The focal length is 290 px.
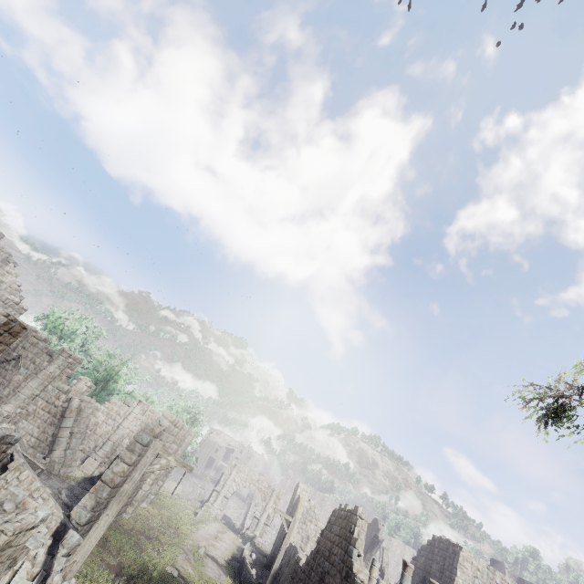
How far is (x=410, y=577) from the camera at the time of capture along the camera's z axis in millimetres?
14312

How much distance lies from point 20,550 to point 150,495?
16.8 metres

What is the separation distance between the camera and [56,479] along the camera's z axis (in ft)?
56.8

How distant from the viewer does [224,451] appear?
240 ft

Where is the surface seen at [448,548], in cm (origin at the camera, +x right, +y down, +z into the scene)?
(1139, 1869, 2125)

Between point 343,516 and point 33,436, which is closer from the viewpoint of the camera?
point 343,516

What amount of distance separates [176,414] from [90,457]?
30.7 feet

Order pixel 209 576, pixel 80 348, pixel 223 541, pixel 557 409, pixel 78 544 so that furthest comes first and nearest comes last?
1. pixel 80 348
2. pixel 223 541
3. pixel 209 576
4. pixel 78 544
5. pixel 557 409

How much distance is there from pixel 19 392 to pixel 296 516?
24278mm

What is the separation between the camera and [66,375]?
69.7 feet

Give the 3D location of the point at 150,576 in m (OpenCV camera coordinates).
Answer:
(-6.30, 12.62, 12.97)

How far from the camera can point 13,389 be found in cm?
2022

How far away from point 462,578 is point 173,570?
61.3 ft

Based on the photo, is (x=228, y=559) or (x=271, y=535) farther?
(x=271, y=535)

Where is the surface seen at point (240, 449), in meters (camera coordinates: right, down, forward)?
(-13.28, 40.53, 75.19)

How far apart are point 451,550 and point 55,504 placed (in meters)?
25.0

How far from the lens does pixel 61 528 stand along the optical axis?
10.7 m

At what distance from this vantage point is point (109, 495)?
1308 centimetres

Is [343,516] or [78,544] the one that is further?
[343,516]

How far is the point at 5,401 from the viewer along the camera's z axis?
64.2 feet

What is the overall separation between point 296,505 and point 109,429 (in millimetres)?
18207

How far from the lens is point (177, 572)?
48.6 feet

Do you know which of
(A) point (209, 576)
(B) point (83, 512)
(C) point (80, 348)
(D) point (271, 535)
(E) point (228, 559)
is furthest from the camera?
(D) point (271, 535)
